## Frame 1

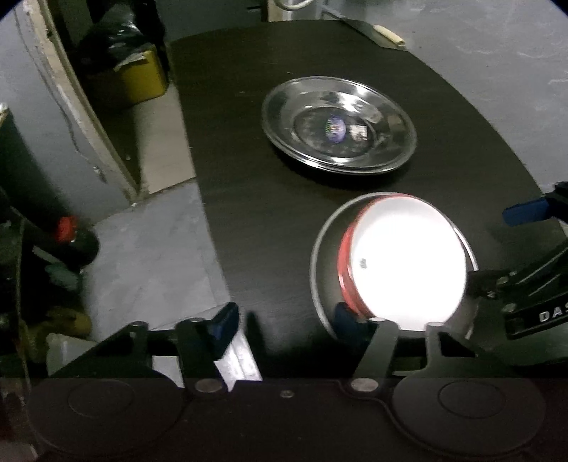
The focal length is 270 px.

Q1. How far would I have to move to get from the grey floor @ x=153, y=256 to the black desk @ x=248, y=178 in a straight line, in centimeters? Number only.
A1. 91.6

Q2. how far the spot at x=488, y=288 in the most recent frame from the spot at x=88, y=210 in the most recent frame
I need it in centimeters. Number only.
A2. 133.6

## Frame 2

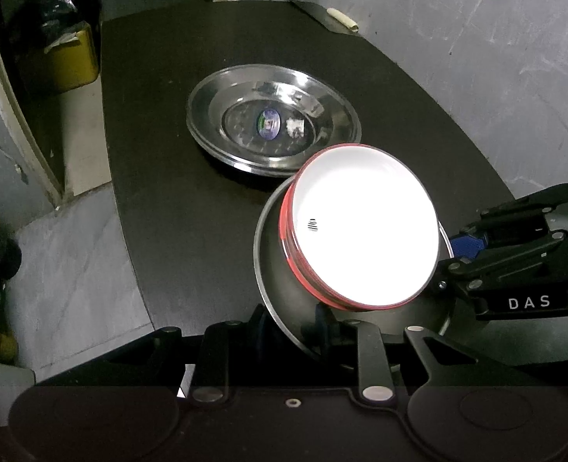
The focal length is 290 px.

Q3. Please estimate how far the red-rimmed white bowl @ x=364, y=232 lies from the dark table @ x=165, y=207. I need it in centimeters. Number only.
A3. 15.2

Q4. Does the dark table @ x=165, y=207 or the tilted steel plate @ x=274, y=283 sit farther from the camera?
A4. dark table

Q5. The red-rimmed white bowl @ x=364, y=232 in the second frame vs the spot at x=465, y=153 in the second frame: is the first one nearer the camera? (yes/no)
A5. yes

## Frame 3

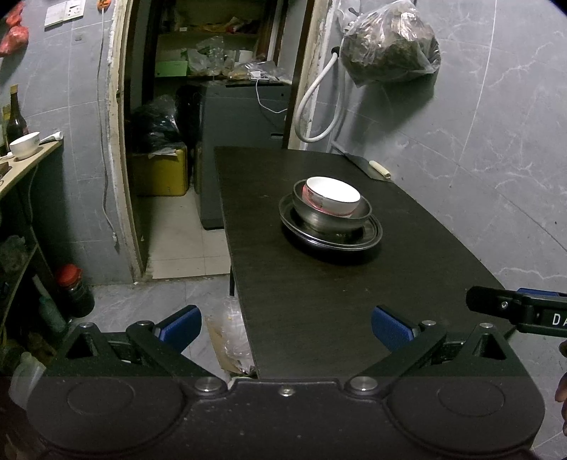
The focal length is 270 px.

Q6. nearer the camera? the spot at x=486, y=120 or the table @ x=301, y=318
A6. table @ x=301, y=318

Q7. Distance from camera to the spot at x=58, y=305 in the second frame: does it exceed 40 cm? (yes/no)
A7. yes

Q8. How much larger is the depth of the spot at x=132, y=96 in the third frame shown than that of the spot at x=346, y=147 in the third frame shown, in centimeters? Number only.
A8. 46.8

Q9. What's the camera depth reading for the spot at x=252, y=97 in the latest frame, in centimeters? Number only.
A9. 117.3

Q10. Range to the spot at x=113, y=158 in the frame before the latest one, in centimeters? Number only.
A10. 22.6

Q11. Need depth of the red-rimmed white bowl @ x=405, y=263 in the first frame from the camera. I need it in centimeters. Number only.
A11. 14.2

